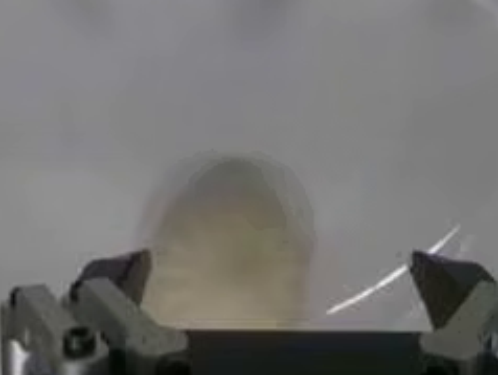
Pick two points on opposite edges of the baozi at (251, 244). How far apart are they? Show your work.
Physical size ~ 8.3 cm
Edge pixels: (149, 244), (312, 244)
Size in pixels = 312 - 149 = 163 px
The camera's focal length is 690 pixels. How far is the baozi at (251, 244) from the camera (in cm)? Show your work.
Depth = focal length * physical size / size in pixels = 690 * 8.3 / 163 = 35.1 cm
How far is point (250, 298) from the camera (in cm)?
34.8
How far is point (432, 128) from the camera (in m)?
0.360
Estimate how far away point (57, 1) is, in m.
0.326
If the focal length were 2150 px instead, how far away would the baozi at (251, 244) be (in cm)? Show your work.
Depth = focal length * physical size / size in pixels = 2150 * 8.3 / 163 = 109.5 cm
